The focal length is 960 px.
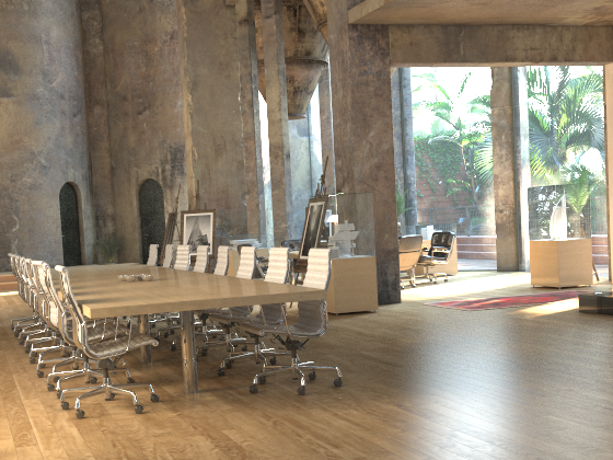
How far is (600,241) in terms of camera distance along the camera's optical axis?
118 feet

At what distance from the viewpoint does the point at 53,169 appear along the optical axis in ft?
82.9

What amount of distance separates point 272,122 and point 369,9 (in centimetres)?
700

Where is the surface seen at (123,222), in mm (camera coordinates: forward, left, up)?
(27084, 5192, 197)

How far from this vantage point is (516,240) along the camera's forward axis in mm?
18973

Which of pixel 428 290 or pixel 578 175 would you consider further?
pixel 578 175

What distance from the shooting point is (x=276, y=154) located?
1940 cm

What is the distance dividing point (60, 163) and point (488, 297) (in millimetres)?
15126

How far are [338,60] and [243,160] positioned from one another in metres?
6.67

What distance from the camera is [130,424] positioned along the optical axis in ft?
19.8

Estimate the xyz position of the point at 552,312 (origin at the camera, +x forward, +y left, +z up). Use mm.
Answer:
(11331, -2861, -971)

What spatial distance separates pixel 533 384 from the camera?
6766 mm

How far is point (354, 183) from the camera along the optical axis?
43.8 ft

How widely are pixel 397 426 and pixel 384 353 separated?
3064 millimetres

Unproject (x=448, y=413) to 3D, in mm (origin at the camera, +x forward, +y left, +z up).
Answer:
(5938, -876, -1135)

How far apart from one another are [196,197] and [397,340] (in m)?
9.35

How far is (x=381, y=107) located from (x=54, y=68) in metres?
14.5

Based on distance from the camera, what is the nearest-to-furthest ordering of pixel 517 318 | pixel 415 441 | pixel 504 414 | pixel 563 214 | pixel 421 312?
pixel 415 441 → pixel 504 414 → pixel 517 318 → pixel 421 312 → pixel 563 214

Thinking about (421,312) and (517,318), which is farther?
(421,312)

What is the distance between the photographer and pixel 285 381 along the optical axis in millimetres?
7405

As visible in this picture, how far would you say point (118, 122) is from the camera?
88.5 feet

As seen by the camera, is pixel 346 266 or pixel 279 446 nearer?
pixel 279 446

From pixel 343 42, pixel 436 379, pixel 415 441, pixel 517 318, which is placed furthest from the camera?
pixel 343 42
